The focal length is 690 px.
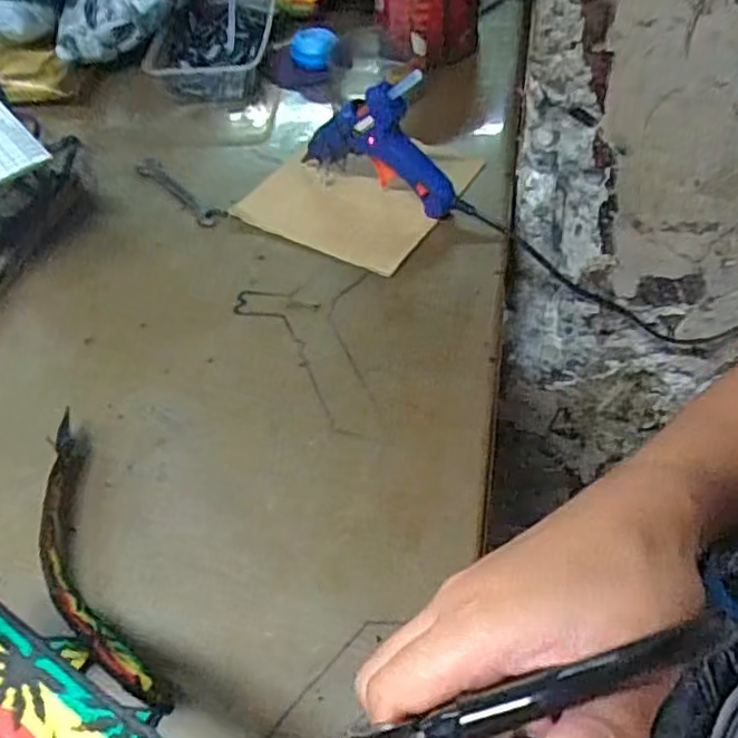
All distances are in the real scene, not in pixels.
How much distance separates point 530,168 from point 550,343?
0.512 ft

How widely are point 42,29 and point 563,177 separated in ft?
1.872

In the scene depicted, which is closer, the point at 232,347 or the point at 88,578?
the point at 88,578

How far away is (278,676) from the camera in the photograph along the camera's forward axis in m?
0.336

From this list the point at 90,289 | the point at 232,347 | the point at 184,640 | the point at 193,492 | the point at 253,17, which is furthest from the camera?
the point at 253,17

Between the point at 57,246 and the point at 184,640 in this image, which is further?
the point at 57,246

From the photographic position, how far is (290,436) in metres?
0.427

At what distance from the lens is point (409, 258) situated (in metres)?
0.523

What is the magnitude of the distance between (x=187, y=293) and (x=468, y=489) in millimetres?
263

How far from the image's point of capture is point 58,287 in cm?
53.1

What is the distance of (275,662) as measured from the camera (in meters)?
0.341

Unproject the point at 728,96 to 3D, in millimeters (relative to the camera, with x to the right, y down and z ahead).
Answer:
(210, -159, 400)

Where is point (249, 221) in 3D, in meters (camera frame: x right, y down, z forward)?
(-0.099, -0.122, 0.567)

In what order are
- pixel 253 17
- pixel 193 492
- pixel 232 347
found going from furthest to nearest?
pixel 253 17 → pixel 232 347 → pixel 193 492

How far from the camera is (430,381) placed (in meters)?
0.448

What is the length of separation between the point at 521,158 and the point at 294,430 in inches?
11.73

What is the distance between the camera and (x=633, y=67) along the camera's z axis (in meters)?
0.393

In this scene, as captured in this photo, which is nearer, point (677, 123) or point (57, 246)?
point (677, 123)

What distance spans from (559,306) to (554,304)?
11 millimetres

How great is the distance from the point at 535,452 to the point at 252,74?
19.13 inches

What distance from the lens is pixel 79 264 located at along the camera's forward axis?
552 mm

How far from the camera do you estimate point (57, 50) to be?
728mm

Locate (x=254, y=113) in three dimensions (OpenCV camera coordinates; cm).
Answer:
(-11.4, -25.6, 68.6)
